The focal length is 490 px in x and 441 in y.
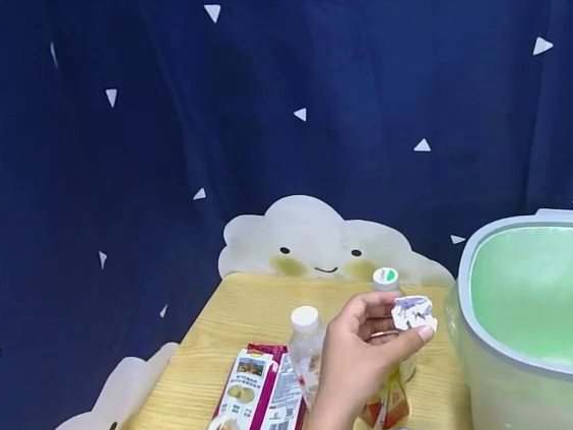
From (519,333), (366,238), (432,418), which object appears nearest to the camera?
(519,333)

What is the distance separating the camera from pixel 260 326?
0.84 metres

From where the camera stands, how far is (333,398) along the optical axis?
392 millimetres

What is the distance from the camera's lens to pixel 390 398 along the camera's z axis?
599 mm

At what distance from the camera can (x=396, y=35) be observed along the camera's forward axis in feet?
1.89

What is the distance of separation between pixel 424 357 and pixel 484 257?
0.836 feet

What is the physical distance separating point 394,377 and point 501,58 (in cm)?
45.0

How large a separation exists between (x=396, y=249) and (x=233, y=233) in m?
0.30

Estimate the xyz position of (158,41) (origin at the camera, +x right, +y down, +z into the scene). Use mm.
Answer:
(-164, -254, 687)

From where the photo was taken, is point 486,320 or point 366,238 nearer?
point 486,320

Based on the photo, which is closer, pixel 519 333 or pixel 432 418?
pixel 519 333

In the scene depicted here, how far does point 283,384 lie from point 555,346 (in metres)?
0.40

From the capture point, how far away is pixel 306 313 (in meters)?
0.56

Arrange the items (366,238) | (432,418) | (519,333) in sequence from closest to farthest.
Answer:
(519,333), (432,418), (366,238)

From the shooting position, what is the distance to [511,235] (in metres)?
0.55

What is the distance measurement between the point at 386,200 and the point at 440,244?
5.17 inches

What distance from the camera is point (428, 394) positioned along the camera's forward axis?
67.5cm

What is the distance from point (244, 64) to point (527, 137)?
1.276 feet

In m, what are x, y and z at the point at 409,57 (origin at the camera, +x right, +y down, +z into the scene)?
(0.150, -0.216, 0.584)

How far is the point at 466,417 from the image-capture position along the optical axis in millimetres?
627

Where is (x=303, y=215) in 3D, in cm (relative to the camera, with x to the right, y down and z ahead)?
(3.0, 0.0, 82.4)

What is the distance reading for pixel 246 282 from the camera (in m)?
0.95

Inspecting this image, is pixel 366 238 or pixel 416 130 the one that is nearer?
pixel 416 130
